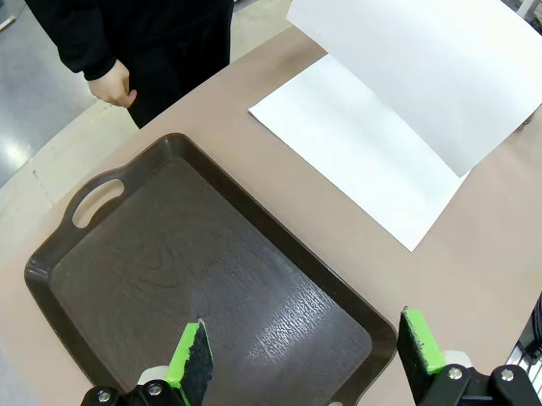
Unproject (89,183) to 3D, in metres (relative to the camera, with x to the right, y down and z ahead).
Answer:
(-0.238, -0.027, 0.413)

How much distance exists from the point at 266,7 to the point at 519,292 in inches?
75.40

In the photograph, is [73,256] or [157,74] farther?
[157,74]

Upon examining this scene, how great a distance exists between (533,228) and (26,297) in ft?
2.466

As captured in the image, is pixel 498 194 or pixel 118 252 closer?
pixel 118 252

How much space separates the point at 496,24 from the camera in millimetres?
271

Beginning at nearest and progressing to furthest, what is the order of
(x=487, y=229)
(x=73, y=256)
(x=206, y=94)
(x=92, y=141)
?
(x=73, y=256), (x=487, y=229), (x=206, y=94), (x=92, y=141)

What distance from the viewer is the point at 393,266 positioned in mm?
410

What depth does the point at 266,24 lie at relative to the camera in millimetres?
1727

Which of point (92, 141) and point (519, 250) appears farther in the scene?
point (92, 141)

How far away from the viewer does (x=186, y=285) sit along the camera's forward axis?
38.8cm

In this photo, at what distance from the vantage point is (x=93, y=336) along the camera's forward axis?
359 mm

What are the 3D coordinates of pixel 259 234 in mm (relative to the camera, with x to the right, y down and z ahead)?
(-14, 37, 415)

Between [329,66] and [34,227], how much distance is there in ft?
1.686

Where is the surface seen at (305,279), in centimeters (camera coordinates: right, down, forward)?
(4.0, 8.9, 39.6)

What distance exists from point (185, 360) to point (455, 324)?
1.290ft

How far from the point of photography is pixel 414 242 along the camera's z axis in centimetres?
42.2

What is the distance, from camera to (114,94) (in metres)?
0.558

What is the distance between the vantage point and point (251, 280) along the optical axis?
1.291ft

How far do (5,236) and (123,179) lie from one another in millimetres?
1340

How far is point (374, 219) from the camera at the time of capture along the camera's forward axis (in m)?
0.433

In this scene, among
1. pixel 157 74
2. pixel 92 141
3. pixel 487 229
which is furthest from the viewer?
pixel 92 141

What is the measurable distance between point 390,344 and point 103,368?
0.335 meters
